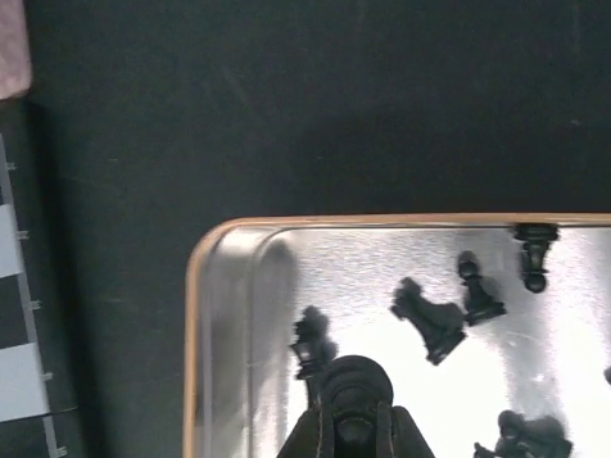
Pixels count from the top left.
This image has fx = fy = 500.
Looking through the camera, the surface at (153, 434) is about 224 millimetres away.
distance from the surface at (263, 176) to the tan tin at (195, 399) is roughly 97 millimetres
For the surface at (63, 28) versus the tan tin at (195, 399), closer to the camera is the tan tin at (195, 399).
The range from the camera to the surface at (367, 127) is 206 millimetres.
